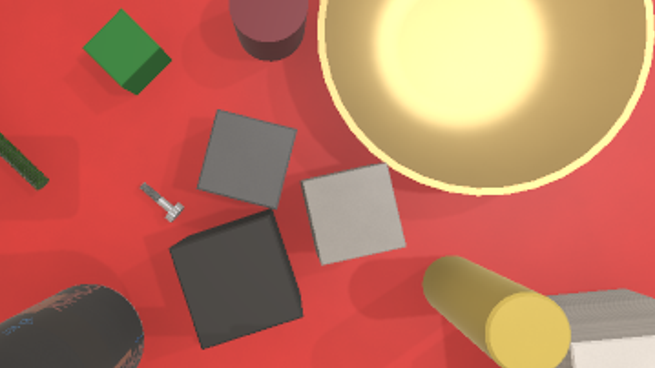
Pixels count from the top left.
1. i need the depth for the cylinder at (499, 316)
about 16.5 cm
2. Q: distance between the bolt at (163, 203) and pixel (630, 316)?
about 19.8 cm
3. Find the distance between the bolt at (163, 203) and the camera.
about 21.7 cm
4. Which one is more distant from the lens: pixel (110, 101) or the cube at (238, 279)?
pixel (110, 101)
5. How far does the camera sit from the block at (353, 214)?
about 19.7 cm
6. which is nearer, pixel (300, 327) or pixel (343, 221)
pixel (343, 221)
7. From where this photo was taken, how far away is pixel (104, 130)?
about 22.0 cm
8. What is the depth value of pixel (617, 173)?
about 24.4 cm
